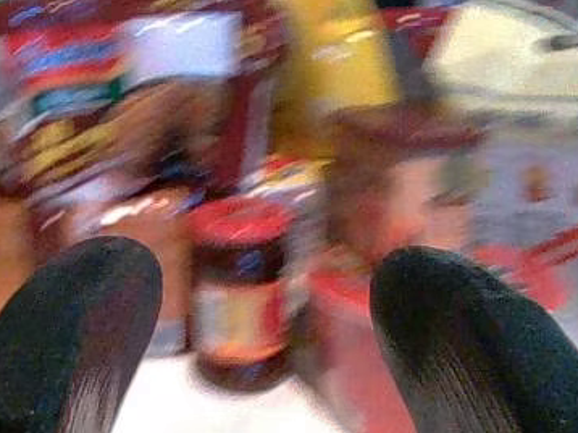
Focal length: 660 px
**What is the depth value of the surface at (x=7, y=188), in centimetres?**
39 centimetres.

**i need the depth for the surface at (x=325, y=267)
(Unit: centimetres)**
37 centimetres.

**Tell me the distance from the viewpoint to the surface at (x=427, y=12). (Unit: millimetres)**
482 millimetres.

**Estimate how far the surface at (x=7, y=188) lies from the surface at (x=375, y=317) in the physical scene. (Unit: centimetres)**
34 centimetres.

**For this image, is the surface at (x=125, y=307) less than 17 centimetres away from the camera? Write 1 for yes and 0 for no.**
1

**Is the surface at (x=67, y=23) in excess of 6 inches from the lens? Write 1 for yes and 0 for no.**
1

